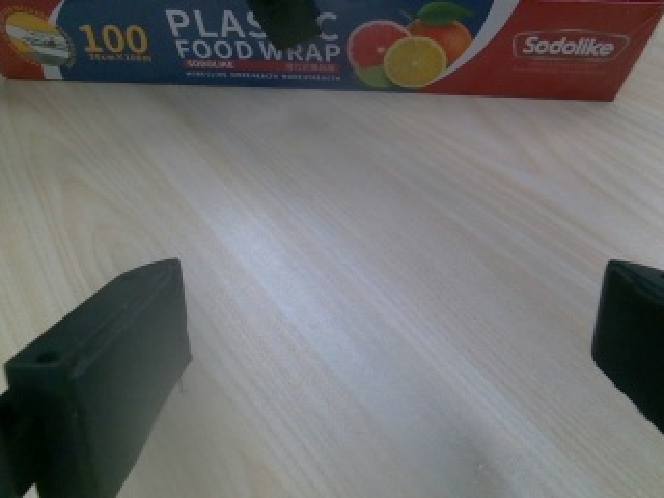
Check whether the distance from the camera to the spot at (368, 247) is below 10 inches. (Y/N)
Y

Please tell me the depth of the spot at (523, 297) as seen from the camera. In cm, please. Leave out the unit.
16.8

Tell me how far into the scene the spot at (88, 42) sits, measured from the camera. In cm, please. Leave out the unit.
23.8

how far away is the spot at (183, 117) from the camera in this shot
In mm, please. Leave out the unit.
235

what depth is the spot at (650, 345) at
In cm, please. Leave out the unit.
8.0

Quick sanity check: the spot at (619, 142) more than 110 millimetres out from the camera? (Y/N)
Y

